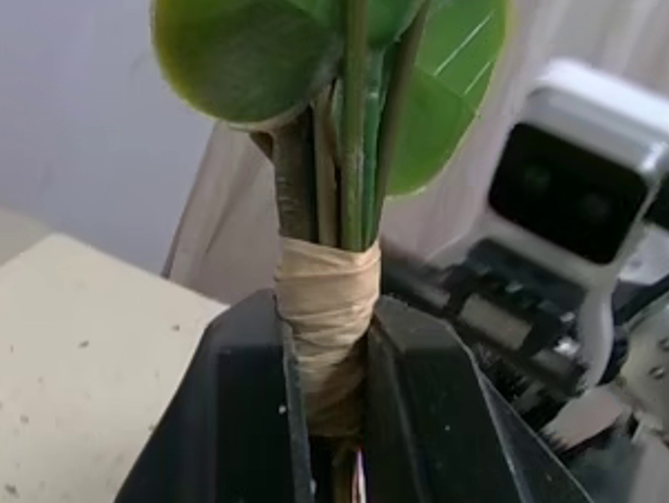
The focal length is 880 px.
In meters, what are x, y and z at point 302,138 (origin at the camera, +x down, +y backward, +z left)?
(-0.011, -0.083, 0.003)

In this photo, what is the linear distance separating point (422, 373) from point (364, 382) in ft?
0.037

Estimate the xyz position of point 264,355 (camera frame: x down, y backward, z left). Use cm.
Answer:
(1.0, -8.0, 0.6)

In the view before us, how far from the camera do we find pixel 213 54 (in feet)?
0.259

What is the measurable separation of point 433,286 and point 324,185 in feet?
0.621

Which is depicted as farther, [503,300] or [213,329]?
[503,300]

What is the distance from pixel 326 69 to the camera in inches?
3.17

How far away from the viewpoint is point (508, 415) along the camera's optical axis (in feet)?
0.245

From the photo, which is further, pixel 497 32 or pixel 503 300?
pixel 503 300

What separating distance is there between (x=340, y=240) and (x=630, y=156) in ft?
0.574

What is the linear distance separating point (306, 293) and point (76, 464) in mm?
400

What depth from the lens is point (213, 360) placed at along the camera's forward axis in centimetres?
7.9

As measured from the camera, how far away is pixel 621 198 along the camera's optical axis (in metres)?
0.248

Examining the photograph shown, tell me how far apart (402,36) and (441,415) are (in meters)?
0.035

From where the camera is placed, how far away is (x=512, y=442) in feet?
0.235

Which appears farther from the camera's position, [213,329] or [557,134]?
[557,134]

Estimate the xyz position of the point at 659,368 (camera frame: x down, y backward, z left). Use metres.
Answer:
(0.044, -0.336, -0.119)

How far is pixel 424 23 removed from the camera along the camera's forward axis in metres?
0.085

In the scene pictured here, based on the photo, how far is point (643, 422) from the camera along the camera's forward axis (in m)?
0.360

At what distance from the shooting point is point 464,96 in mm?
96

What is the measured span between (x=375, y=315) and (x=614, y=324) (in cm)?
25.3
